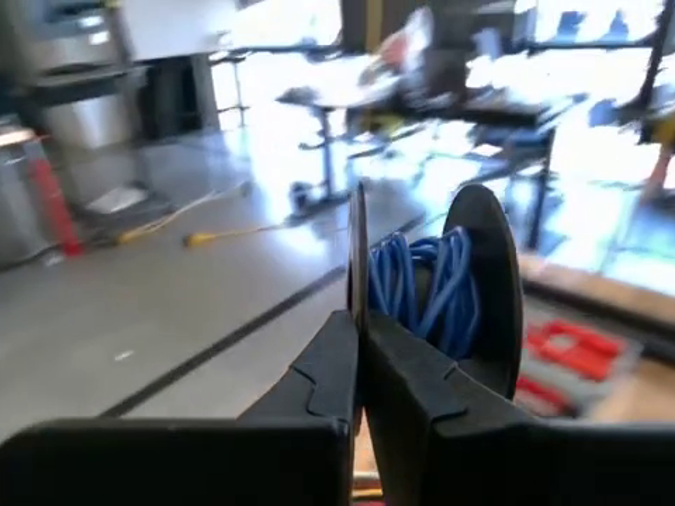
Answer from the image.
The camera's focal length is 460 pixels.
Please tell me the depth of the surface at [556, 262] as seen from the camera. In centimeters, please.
approximately 82.9 cm
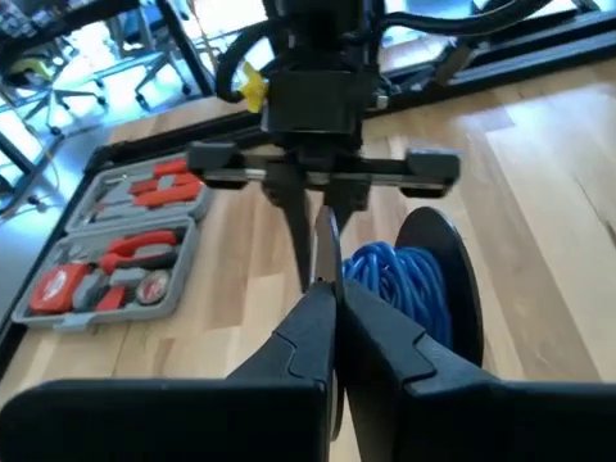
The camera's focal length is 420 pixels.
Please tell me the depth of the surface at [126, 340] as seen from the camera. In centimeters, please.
approximately 40.6 cm
